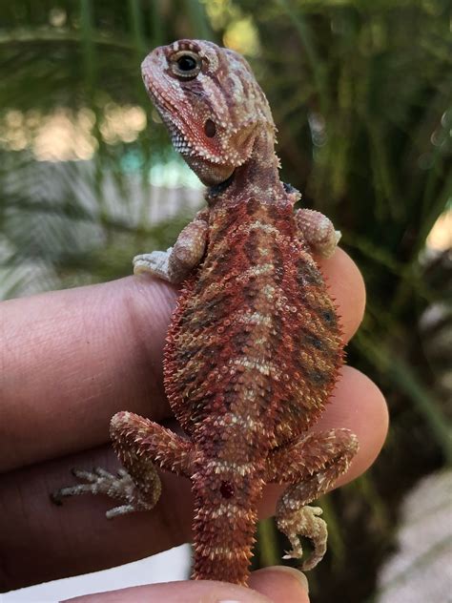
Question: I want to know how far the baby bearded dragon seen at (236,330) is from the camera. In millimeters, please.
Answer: It's roughly 93 mm from the lens.

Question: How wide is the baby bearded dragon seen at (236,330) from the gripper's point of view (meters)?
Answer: Around 0.018 m, I'd say.

